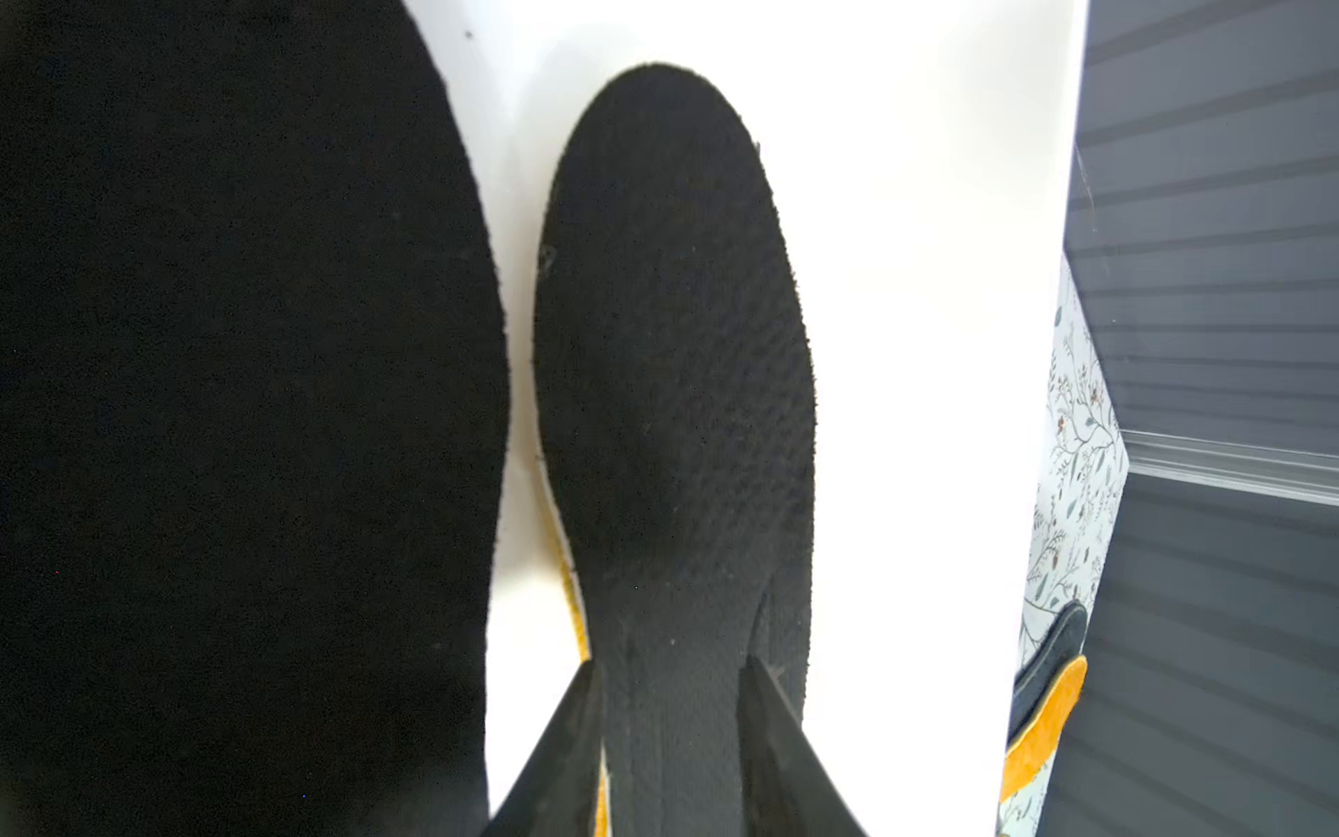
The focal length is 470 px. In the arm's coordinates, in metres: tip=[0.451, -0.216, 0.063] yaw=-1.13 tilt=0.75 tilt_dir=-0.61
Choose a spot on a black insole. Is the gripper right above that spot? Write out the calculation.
Black insole: at (671, 350)
Where the gripper would land: (628, 649)
Error right in the picture ≈ 0.012 m
Error up in the picture ≈ 0.063 m
Picture right, in the arm's axes = (cos(yaw), sin(yaw)) = (cos(-1.13), sin(-1.13)) = (0.427, -0.904)
Picture up, in the arm's axes = (-sin(yaw), cos(yaw)) = (0.904, 0.427)
Move = error right × picture right + error up × picture up = 0.012 × (0.427, -0.904) + 0.063 × (0.904, 0.427) = (0.062, 0.016) m
Goal = tip + move = (0.451, -0.216) + (0.062, 0.016) = (0.513, -0.200) m
Length of the move = √(0.062² + 0.016²) = 0.064 m
Lined up (within 0.02 m)? 0.064 ≥ 0.02, so no
